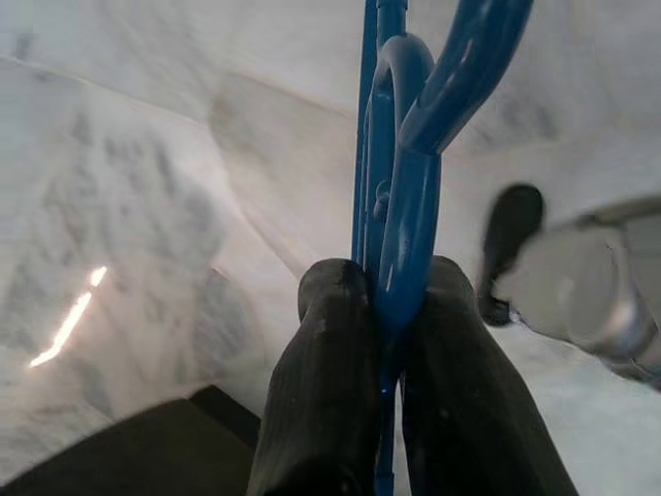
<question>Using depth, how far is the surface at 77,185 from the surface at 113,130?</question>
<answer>My estimate is 120 millimeters.</answer>
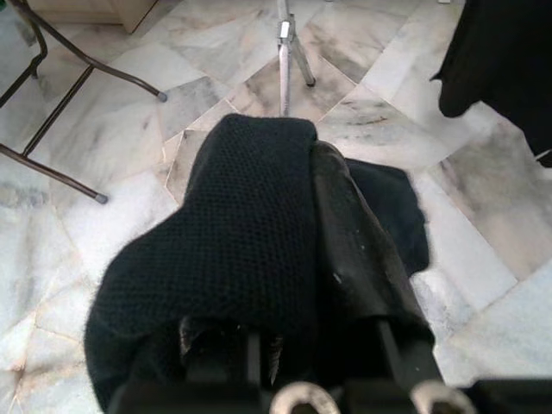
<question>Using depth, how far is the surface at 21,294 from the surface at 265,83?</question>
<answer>My estimate is 897 millimeters.</answer>
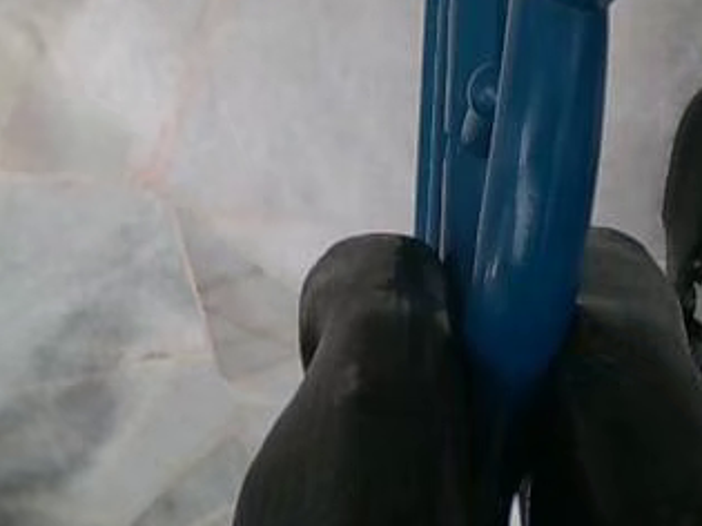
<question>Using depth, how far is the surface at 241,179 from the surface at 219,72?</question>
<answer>My estimate is 81 millimeters.</answer>
